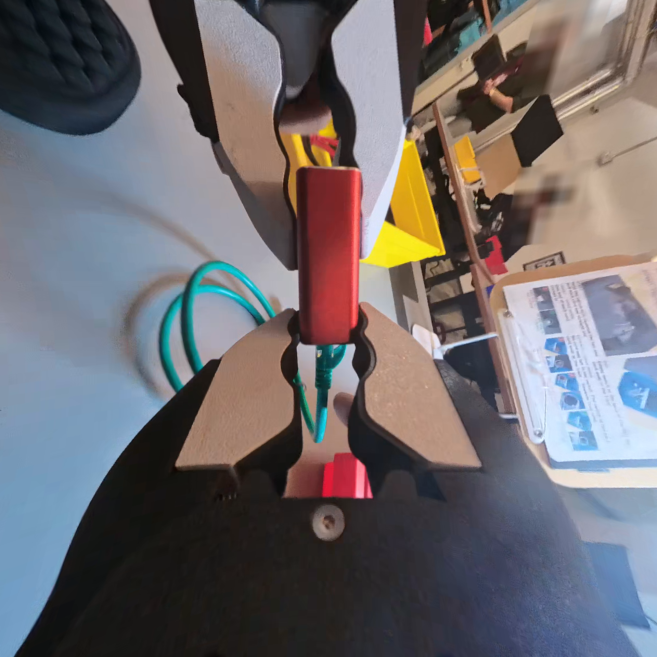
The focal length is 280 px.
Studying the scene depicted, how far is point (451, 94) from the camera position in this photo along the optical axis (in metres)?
3.187

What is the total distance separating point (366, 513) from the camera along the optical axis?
5.1cm

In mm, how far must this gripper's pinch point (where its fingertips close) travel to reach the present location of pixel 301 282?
42

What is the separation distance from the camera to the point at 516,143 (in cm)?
171.9

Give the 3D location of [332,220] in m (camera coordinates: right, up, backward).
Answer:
(0.001, 0.038, -0.098)

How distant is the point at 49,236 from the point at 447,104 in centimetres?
405.5

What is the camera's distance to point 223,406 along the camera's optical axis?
77mm

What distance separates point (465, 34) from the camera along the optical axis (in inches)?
168.70

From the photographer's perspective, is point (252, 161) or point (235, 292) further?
point (235, 292)

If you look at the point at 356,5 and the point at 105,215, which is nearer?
the point at 356,5

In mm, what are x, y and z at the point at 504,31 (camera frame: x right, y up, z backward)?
(2637, 4460, -4136)

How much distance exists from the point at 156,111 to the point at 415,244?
1.017 ft

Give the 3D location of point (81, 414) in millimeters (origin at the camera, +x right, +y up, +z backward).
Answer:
(-132, -46, -147)

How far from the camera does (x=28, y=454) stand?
0.130 metres

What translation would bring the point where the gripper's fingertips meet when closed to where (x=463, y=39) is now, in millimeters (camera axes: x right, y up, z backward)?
(2135, 4544, -4203)

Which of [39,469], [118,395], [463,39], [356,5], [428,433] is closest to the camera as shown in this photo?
[428,433]

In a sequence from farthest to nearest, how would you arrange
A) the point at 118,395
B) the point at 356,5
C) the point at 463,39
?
the point at 463,39, the point at 118,395, the point at 356,5

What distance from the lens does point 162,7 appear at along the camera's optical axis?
0.090 metres

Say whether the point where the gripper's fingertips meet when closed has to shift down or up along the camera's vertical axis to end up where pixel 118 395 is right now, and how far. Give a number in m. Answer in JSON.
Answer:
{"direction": "down", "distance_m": 0.047}

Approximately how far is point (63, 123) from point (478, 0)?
3630mm

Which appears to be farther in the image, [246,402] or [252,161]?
[252,161]

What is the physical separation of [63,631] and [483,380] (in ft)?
6.408

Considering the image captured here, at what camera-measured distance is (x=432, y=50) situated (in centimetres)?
458.5

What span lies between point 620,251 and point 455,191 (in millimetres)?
3295

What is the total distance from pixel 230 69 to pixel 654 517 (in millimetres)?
4422

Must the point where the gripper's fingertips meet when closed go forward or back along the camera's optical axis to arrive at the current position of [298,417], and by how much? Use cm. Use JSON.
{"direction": "back", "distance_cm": 7.0}

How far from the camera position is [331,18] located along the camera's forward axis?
0.360 ft
